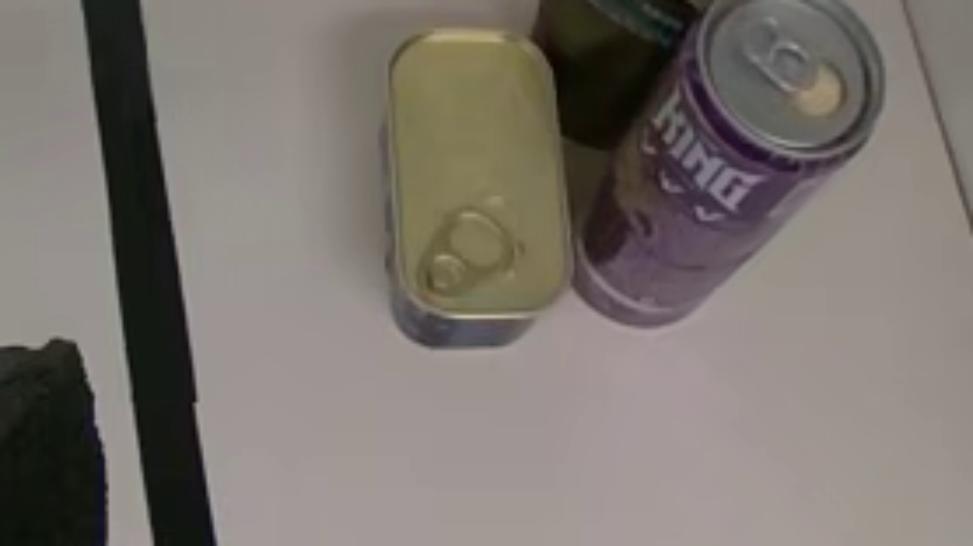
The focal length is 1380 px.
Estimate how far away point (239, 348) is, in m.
0.454
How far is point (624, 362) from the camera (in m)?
0.492
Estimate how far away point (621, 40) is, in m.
0.437
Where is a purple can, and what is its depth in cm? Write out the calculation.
Position in the image: (771, 96)
Edge pixels: (647, 101), (792, 212)
Span in the image = sqrt((792 - 647)**2 + (212 - 101)**2) = 183 px
Real span ~ 5.1 cm
Distance = focal length * real span / span in the image = 1380 * 5.1 / 183 = 38.5 cm
